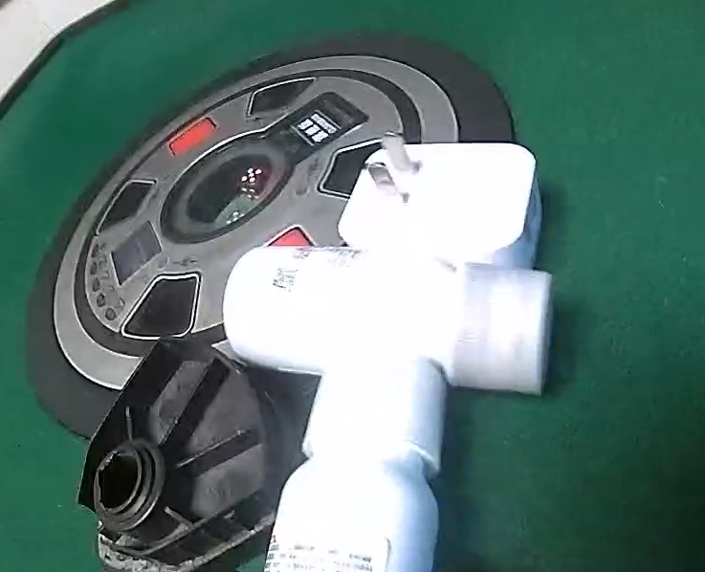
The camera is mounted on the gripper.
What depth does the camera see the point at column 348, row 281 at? About 141 mm.
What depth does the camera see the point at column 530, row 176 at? About 152 mm.
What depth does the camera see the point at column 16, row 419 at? About 212 mm.
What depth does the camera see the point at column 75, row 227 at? About 286 mm.
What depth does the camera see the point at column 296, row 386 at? About 152 mm.
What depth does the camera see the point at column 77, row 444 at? About 188 mm.
